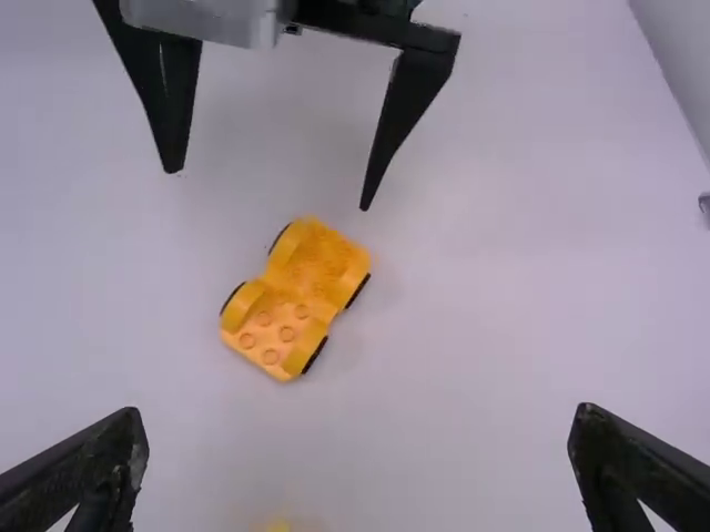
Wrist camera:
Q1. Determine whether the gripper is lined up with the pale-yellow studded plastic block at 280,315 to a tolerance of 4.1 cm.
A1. no

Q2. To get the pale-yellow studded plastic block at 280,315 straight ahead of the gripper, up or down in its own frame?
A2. down

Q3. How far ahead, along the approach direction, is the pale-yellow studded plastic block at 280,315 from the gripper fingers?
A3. 14.7 cm

